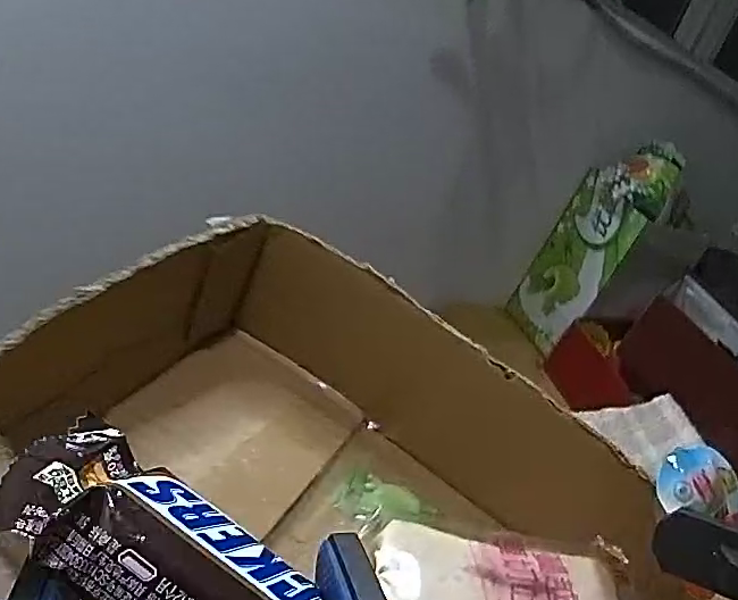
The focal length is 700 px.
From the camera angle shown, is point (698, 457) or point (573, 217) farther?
point (573, 217)

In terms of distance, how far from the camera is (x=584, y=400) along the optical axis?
85.6cm

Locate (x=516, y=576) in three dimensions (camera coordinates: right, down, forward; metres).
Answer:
(0.055, 0.093, 0.226)

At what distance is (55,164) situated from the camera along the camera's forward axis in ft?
1.78

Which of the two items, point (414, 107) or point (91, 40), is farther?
point (414, 107)

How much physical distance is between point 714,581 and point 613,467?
0.341ft

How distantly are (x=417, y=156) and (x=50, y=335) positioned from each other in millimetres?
581

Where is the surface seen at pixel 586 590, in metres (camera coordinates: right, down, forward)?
(0.084, 0.101, 0.232)

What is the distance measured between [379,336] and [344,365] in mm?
22

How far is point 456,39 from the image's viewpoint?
2.150ft

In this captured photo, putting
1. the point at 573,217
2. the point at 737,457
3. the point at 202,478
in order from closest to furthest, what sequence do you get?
the point at 202,478
the point at 737,457
the point at 573,217

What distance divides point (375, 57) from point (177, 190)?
0.22m

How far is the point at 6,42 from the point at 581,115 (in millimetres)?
633

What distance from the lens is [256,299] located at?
30.8 centimetres

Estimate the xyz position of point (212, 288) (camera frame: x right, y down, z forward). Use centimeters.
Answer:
(-6.4, -0.5, 28.1)

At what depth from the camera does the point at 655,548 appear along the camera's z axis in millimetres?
182

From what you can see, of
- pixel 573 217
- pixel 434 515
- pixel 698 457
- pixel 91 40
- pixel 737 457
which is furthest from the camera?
pixel 573 217

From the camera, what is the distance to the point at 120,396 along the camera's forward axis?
25.3cm

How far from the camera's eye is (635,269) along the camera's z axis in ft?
2.84

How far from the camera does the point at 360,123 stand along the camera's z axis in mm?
669

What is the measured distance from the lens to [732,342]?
87.4 centimetres

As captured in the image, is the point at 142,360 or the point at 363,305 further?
the point at 363,305

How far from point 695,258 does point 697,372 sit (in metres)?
0.22
